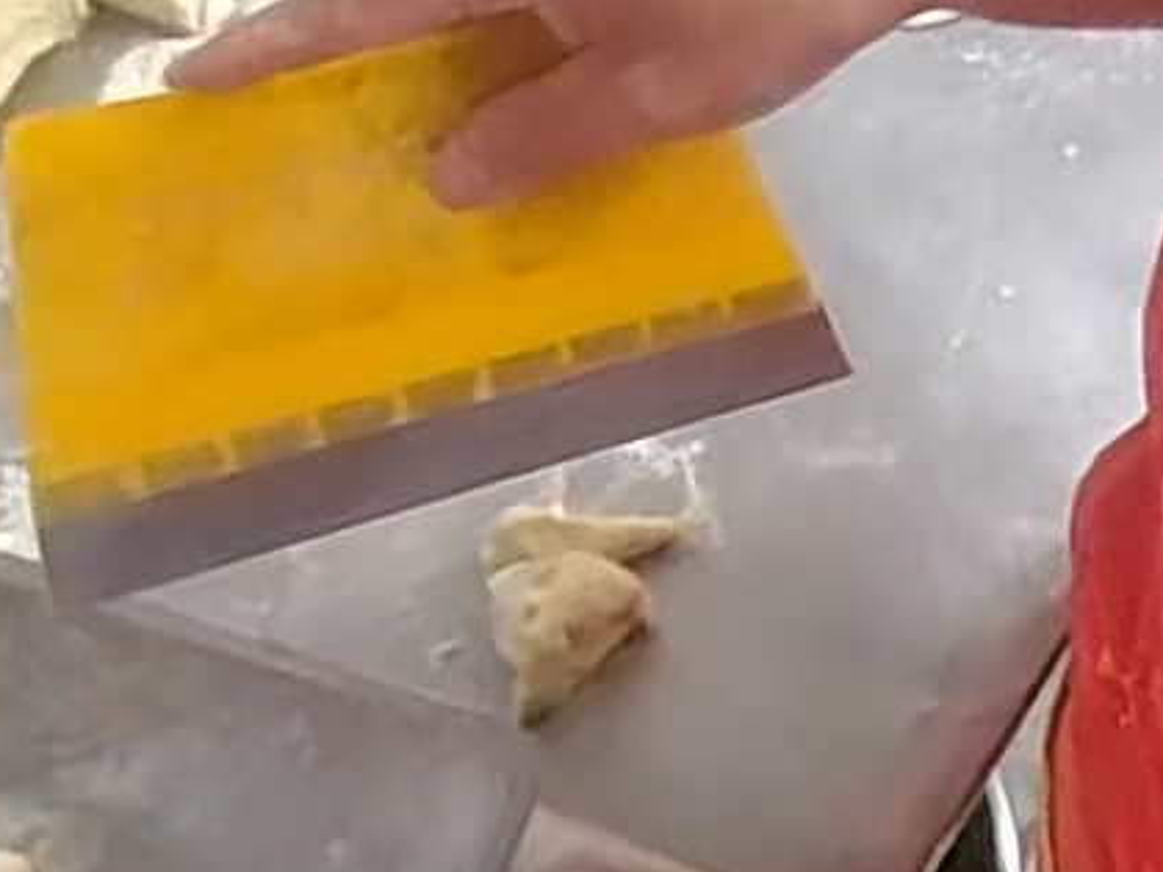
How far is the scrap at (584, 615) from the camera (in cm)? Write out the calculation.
Opposite edges: (532, 507), (532, 725)
Physical size ≈ 7.2 cm
Apparent size = 725 − 507 = 218 px
Focal length ≈ 1770 px
Distance from the camera = focal length × physical size / apparent size = 1770 × 7.2 / 218 = 58.5 cm
